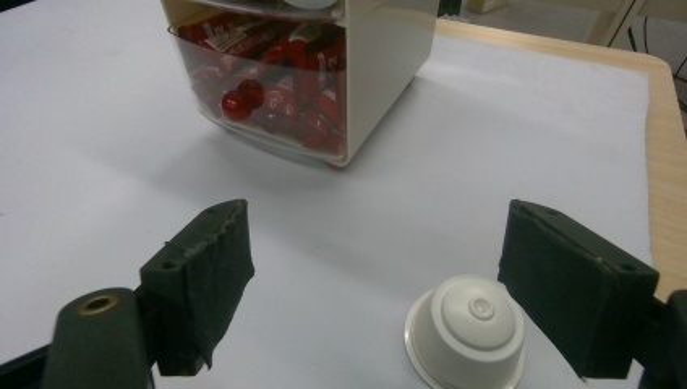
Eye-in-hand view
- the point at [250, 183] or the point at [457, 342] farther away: The point at [250, 183].
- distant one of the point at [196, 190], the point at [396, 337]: The point at [196, 190].
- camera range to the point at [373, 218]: 21.4 centimeters.
